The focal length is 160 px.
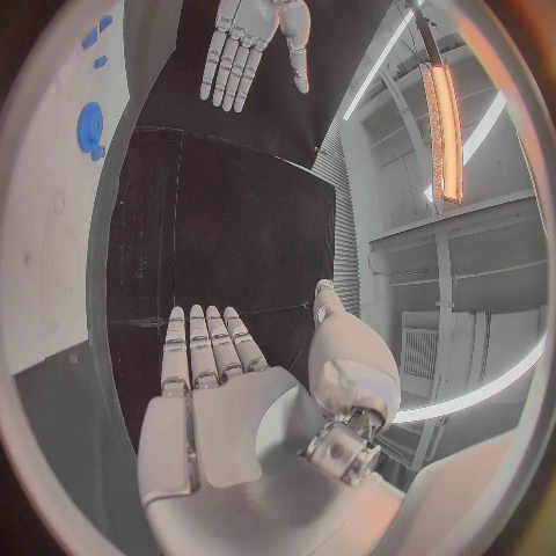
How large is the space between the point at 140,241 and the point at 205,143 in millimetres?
525

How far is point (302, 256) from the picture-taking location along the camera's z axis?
3.278 feet

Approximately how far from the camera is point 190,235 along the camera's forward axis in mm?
687

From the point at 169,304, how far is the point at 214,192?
0.496 metres

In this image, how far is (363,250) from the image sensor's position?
4.850ft

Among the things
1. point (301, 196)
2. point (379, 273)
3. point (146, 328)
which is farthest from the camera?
point (379, 273)

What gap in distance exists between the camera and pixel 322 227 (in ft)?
3.547

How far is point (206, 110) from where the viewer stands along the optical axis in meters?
0.583

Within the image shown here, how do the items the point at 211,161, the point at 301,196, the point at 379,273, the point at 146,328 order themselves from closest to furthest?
the point at 146,328
the point at 211,161
the point at 301,196
the point at 379,273

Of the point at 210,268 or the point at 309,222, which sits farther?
the point at 309,222

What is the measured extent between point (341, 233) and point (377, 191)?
106.4 centimetres

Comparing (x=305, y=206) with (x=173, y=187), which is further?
(x=305, y=206)

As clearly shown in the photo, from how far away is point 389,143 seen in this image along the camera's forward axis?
1578 millimetres

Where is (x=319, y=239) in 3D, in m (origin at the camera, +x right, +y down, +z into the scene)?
(0.328, -0.218, 1.065)

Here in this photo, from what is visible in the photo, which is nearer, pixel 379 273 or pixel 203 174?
pixel 203 174

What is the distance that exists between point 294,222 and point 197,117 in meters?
0.749

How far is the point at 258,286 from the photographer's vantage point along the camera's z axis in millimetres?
859

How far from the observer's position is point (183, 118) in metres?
0.560

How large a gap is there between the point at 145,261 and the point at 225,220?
0.425 meters

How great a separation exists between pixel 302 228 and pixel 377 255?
44.81 inches

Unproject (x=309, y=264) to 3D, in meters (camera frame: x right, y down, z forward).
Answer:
(0.248, -0.070, 1.024)

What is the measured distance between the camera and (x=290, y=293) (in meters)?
0.954

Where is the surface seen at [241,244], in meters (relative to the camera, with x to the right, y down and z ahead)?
(-0.162, -0.139, 0.810)
